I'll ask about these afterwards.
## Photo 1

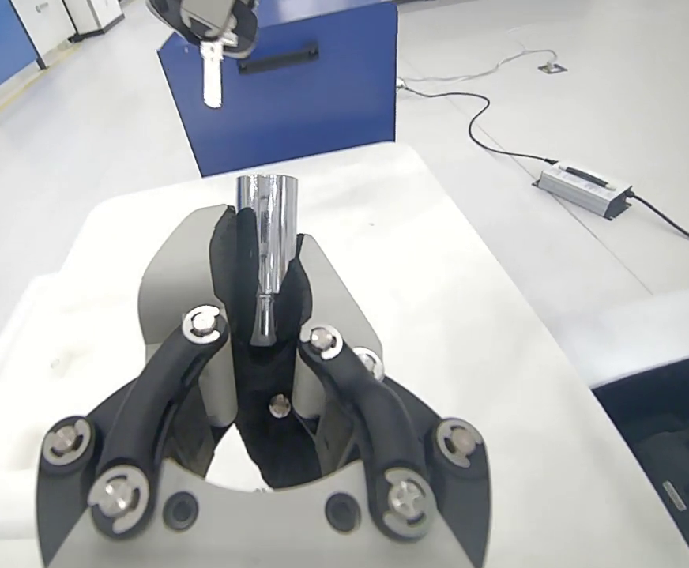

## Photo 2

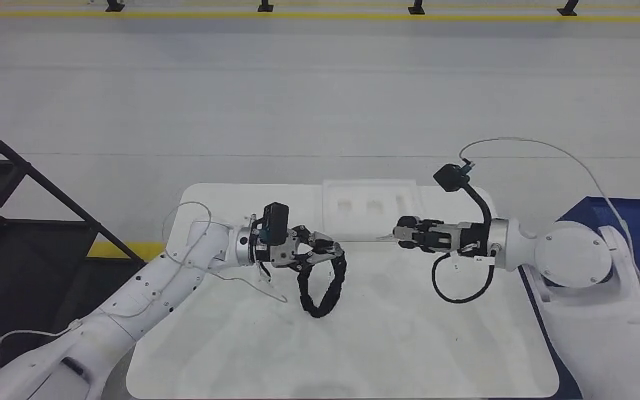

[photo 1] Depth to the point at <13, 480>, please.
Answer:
The point at <13, 480> sits about 0.282 m away.
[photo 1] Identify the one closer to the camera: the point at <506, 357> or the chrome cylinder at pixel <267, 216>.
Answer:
The chrome cylinder at pixel <267, 216> sits closer.
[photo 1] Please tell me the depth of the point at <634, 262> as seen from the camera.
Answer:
Roughly 1.277 m from the viewpoint.
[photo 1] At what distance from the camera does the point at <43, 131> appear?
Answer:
Roughly 2.447 m from the viewpoint.
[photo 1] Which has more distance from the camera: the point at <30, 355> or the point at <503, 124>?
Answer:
The point at <503, 124> is deeper.
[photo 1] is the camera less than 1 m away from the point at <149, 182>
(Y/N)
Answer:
N
